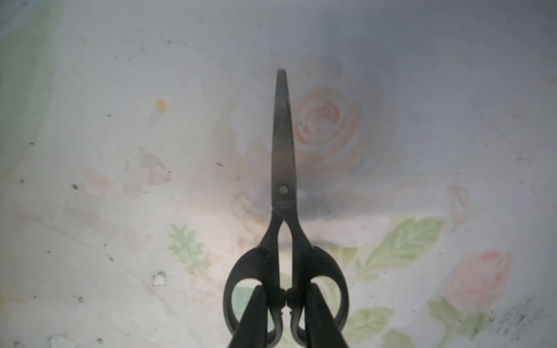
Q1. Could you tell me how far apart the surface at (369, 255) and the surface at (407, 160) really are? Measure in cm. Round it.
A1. Approximately 6cm.

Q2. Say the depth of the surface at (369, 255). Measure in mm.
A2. It's 130mm away.

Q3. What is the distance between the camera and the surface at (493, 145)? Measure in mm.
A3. It's about 114mm away.

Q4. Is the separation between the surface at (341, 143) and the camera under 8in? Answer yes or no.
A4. Yes.

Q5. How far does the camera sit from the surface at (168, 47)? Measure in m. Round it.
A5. Around 0.10m.

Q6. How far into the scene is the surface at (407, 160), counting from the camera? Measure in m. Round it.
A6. 0.12m.

